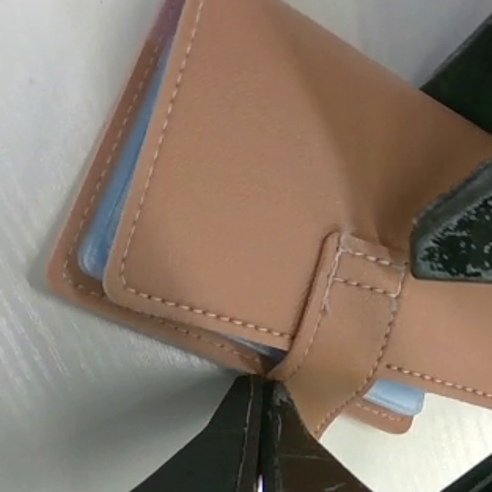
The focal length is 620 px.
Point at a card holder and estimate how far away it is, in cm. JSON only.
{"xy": [283, 167], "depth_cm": 12.6}
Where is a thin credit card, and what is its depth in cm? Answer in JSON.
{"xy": [398, 396], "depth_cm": 15.3}
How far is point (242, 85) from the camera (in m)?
0.122
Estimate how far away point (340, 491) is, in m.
0.082
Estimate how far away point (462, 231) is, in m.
0.115
